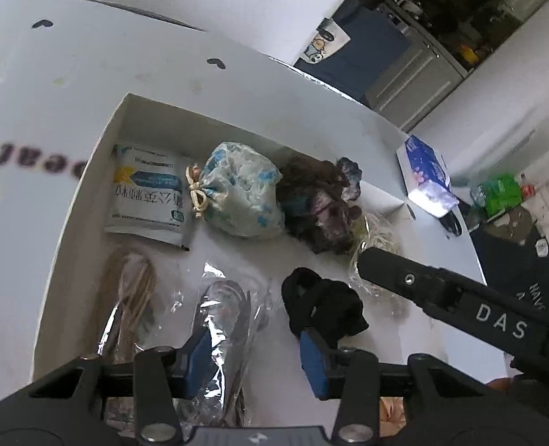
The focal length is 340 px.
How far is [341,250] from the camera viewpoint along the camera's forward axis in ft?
1.046

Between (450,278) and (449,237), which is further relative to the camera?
(449,237)

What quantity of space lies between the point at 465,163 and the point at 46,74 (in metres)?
2.013

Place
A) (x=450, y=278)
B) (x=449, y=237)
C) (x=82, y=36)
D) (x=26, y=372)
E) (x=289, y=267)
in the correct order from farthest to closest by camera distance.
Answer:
1. (x=449, y=237)
2. (x=82, y=36)
3. (x=289, y=267)
4. (x=26, y=372)
5. (x=450, y=278)

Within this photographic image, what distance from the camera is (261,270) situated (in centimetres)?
27.4

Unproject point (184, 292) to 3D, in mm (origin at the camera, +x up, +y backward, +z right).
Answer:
(-49, -228, -64)

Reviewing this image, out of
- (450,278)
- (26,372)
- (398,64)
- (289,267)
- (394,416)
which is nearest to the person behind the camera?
(450,278)

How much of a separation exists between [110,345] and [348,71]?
1555mm

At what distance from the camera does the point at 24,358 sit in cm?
14.6

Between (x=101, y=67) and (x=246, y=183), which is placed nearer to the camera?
(x=246, y=183)

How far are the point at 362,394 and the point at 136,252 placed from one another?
0.193m

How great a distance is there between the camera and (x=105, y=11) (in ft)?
1.265

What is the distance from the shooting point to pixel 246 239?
0.929ft

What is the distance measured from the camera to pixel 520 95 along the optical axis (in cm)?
136.1

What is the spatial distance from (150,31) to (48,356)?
0.446 meters

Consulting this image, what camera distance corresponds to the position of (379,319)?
31.9cm

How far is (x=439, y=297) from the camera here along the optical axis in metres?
0.120

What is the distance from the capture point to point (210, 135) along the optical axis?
281 mm

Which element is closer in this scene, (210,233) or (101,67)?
(210,233)

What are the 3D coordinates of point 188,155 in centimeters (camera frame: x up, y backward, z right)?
(6.2, -29.0, -7.6)

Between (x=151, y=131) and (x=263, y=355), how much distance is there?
0.205m

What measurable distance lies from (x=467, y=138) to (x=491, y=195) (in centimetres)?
37.3

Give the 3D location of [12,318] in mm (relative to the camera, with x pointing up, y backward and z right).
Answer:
(-55, -154, -162)
